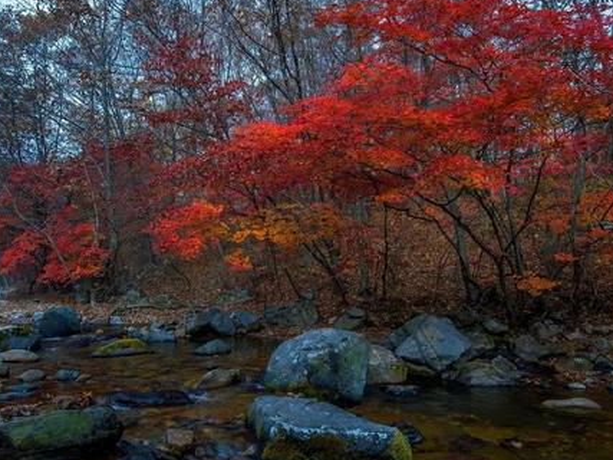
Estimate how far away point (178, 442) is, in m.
5.57
